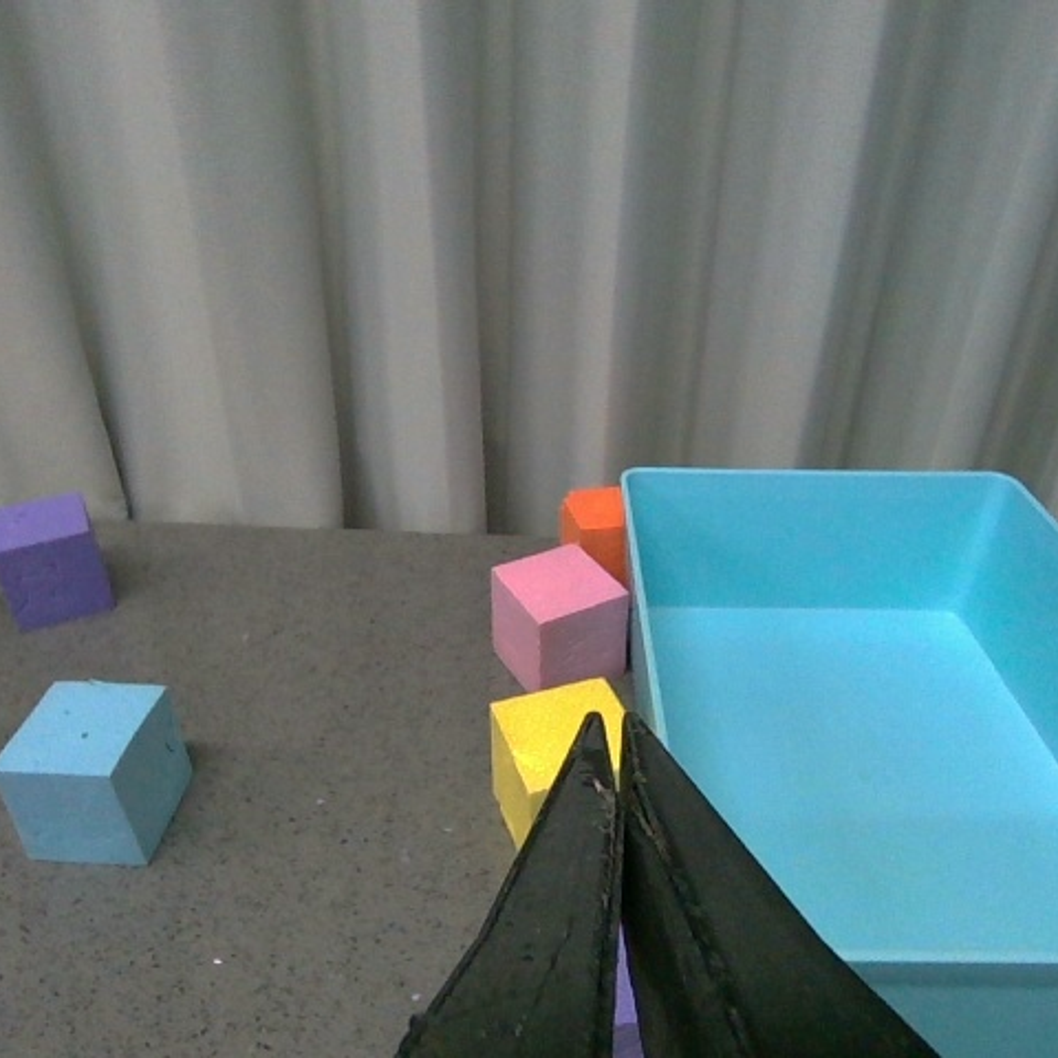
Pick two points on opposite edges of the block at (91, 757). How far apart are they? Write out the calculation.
Physical span: about 8.4 cm
Opposite edges: (86, 863), (96, 682)
Span in the image = sqrt((96 - 86)^2 + (863 - 682)^2) = 181 px
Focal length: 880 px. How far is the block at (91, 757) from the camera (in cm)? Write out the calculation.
Distance from the camera = focal length * physical span / span in the image = 880 * 8.4 / 181 = 40.8 cm
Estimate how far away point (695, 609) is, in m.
0.587
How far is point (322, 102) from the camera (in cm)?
55.2
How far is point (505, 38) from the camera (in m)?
0.546
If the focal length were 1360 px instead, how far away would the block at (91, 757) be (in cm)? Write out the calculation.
Distance from the camera = focal length * physical span / span in the image = 1360 * 8.4 / 181 = 63.1 cm
